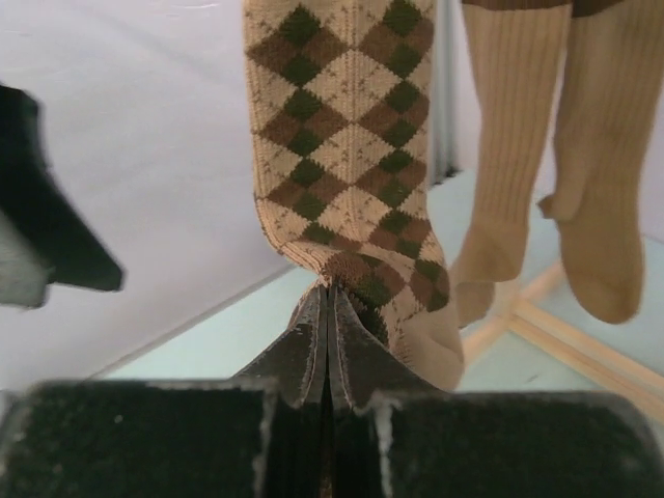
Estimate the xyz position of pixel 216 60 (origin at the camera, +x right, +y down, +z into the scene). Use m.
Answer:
(-0.134, -0.218, 0.515)

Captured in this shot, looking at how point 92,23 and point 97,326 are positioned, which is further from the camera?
point 97,326

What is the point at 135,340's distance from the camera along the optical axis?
0.611 meters

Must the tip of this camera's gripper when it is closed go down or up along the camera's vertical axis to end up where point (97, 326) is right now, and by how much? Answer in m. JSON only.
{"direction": "down", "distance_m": 0.083}

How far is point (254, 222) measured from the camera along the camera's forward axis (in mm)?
636

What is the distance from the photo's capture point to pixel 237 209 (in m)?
0.613

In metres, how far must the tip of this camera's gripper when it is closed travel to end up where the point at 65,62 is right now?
0.438

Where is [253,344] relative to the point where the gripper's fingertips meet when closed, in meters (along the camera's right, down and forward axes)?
(-0.092, 0.097, 0.384)

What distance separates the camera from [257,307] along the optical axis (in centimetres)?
58.1

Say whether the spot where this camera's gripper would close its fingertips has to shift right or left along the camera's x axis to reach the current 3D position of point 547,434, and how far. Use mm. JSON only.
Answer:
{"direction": "right", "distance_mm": 17}

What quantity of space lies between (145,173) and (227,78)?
0.490 feet

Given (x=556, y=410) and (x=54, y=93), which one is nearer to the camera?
(x=556, y=410)

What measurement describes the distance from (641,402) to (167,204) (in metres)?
0.538

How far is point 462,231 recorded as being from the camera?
625 mm

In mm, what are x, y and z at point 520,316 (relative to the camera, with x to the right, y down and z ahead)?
(199, 72, 471)

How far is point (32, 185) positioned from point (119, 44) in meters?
0.287

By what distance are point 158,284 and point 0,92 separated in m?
0.388

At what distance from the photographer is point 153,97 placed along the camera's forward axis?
19.49 inches

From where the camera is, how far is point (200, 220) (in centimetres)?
59.1

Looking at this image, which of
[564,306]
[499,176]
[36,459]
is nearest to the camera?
[36,459]

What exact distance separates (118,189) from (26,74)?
143mm

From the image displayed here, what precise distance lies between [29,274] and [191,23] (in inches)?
16.60

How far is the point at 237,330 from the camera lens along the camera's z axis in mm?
557

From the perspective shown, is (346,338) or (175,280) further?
(175,280)

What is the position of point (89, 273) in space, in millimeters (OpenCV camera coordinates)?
(-131, 13, 240)

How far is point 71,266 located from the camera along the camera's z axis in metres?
0.238

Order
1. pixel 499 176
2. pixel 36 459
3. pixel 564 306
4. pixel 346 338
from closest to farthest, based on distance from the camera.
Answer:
pixel 36 459, pixel 346 338, pixel 499 176, pixel 564 306
